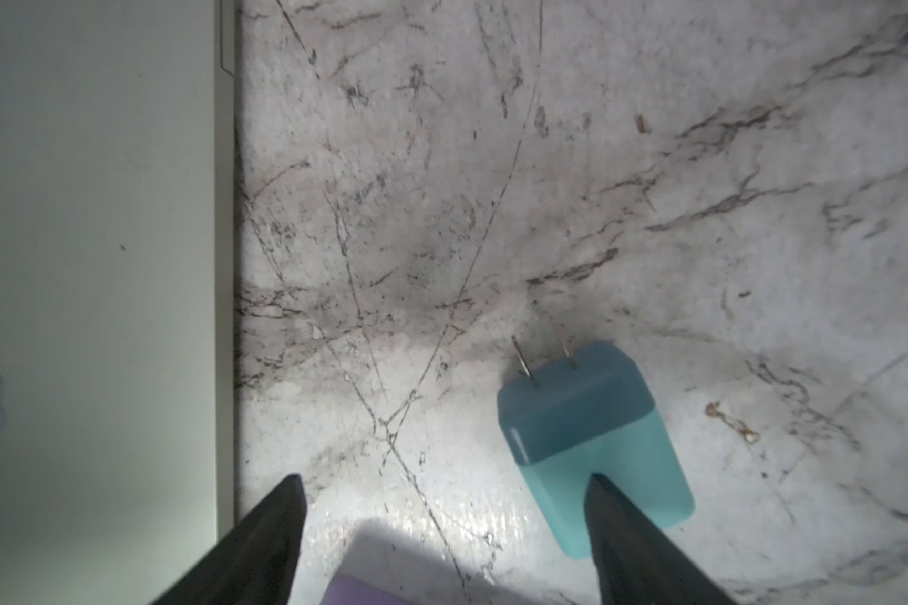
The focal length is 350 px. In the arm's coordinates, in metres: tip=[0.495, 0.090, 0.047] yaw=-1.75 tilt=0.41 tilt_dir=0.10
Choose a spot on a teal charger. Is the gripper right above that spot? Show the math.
Teal charger: at (592, 435)
Where the gripper would land: (460, 443)
Gap right in the image ≈ 0.037 m
Gap up in the image ≈ 0.018 m
Image right, in the arm's axes = (cos(yaw), sin(yaw)) = (cos(-1.75), sin(-1.75)) = (-0.178, -0.984)
Image up, in the arm's axes = (-sin(yaw), cos(yaw)) = (0.984, -0.178)
Move = gap right · image right + gap up · image up = 0.037 · (-0.178, -0.984) + 0.018 · (0.984, -0.178) = (0.011, -0.040) m
Goal = tip + move = (0.495, 0.090) + (0.011, -0.040) = (0.506, 0.050) m
Length of the move = √(0.011² + (-0.040)²) = 0.041 m
Lined up (within 0.02 m)? 0.041 ≥ 0.02, so no
